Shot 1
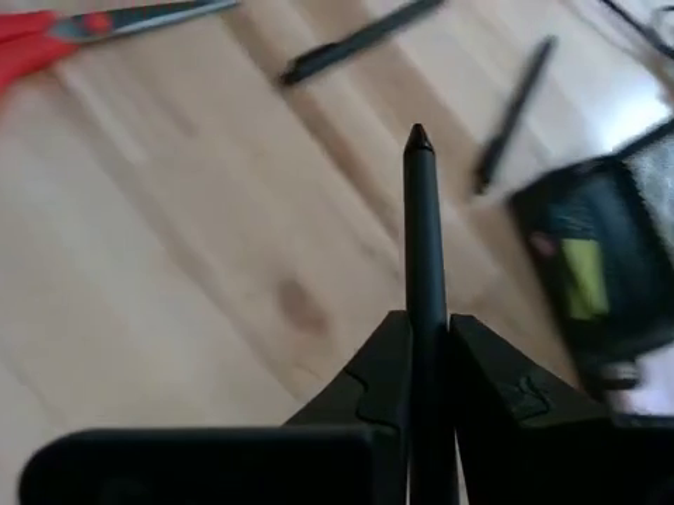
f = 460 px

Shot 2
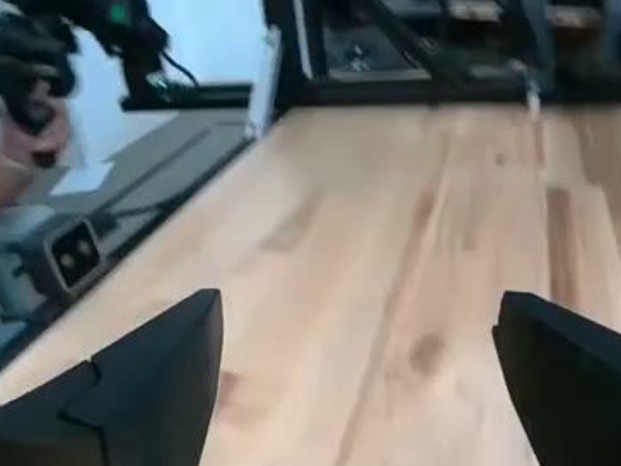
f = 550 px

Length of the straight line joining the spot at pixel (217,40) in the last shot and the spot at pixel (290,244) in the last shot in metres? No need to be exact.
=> 2.33
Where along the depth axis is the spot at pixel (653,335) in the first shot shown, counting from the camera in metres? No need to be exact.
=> 0.27
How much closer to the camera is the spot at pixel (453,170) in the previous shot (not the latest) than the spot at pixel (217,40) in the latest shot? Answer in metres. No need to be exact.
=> 2.27
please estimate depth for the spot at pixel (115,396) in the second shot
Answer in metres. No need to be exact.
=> 0.07
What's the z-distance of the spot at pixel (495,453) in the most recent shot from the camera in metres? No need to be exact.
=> 0.25
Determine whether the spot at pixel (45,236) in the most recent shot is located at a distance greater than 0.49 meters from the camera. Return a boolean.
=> false
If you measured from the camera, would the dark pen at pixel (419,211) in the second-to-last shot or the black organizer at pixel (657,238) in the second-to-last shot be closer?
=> dark pen
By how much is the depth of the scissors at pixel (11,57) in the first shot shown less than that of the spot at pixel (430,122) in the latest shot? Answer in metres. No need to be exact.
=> 0.41
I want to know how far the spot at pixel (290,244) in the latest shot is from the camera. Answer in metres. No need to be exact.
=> 0.44
